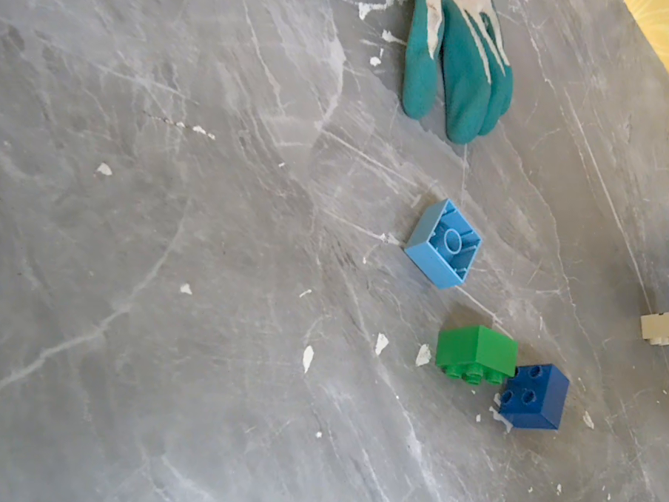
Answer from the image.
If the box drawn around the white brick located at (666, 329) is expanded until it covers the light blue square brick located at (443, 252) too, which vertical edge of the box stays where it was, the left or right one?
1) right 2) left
1
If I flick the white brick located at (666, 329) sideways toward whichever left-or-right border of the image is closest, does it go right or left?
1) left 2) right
2
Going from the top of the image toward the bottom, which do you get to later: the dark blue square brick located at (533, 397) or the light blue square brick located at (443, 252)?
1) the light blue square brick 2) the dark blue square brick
2
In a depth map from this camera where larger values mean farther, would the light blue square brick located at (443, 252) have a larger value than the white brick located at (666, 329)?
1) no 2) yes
1
